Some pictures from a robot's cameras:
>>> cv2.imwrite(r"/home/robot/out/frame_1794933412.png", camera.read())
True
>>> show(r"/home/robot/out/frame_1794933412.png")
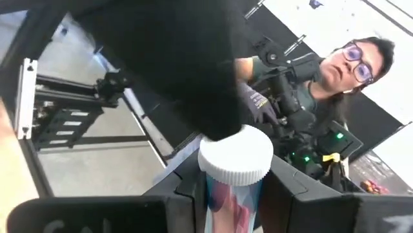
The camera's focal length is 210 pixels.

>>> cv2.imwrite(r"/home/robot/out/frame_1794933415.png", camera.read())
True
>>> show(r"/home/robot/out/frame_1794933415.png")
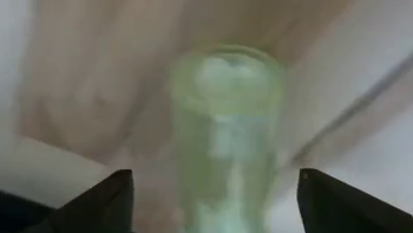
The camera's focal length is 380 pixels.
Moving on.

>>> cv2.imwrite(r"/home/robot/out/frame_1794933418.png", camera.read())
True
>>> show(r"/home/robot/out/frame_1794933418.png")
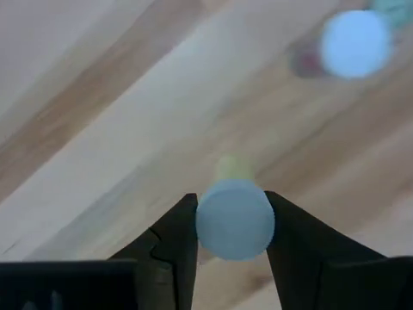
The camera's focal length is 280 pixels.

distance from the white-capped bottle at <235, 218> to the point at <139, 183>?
about 12 centimeters
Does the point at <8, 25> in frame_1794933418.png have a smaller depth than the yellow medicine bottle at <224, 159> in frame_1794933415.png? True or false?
false
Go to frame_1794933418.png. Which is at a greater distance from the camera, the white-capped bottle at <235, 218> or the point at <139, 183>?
the point at <139, 183>
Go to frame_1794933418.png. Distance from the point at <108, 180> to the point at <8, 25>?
about 12 centimeters
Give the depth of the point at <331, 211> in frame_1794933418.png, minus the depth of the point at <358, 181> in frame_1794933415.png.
8 centimeters
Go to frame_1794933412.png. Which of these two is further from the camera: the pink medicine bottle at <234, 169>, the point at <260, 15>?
the point at <260, 15>
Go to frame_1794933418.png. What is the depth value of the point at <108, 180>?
about 20 centimeters
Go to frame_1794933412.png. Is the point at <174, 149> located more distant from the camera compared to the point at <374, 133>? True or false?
true
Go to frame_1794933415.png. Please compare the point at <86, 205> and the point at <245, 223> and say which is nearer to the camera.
the point at <86, 205>
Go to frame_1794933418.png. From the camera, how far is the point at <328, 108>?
about 18 centimeters
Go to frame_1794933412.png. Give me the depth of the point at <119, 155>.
about 172 centimeters
